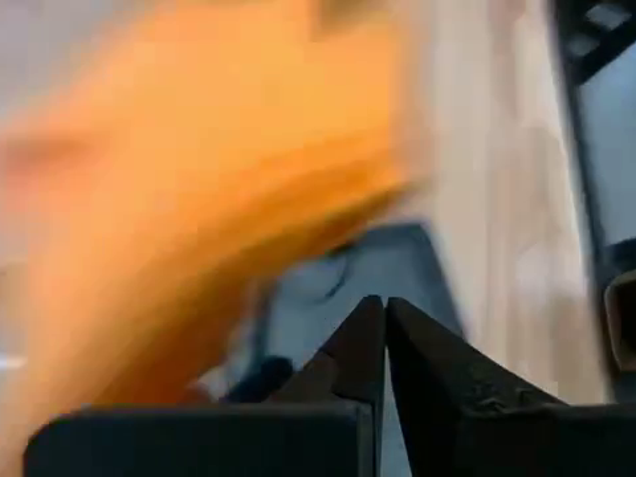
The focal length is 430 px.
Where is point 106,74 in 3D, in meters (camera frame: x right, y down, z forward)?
(-0.084, -0.066, 0.178)

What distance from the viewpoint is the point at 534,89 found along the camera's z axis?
0.876ft

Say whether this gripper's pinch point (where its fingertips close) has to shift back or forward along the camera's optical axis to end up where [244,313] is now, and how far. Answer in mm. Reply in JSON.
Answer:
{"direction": "forward", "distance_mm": 52}

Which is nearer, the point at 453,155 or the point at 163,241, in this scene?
the point at 163,241

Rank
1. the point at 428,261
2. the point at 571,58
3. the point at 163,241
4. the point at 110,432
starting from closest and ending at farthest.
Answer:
the point at 110,432
the point at 163,241
the point at 428,261
the point at 571,58

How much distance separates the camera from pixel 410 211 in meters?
0.20

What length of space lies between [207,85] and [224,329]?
10.6 centimetres

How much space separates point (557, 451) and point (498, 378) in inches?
1.12

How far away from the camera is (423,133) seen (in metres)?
0.22

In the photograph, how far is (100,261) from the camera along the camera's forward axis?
15.2 centimetres

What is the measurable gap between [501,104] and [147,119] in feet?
0.64

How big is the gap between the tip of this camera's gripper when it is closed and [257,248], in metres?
0.08

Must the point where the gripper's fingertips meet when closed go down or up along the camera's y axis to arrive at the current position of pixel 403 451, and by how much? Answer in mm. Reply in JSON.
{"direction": "down", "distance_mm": 62}

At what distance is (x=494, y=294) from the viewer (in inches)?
7.91

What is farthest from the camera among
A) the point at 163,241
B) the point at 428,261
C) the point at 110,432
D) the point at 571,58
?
the point at 571,58

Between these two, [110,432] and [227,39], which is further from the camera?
[227,39]

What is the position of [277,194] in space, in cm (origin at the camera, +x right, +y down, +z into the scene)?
(-1.7, -1.9, 18.2)

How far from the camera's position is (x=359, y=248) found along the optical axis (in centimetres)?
18.6

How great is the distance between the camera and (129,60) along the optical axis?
0.18 m

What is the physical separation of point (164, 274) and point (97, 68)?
91 mm

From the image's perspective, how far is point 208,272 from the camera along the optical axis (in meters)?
0.16

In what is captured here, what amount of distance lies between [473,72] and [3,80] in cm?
23.0

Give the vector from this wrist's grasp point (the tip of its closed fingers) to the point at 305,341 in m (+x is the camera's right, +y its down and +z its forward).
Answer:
(-0.023, 0.019, 0.056)

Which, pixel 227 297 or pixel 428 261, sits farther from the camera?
pixel 428 261

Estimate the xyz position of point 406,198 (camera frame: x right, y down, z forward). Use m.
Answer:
(0.043, -0.019, 0.204)

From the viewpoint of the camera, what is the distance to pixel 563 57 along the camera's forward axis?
29.1cm
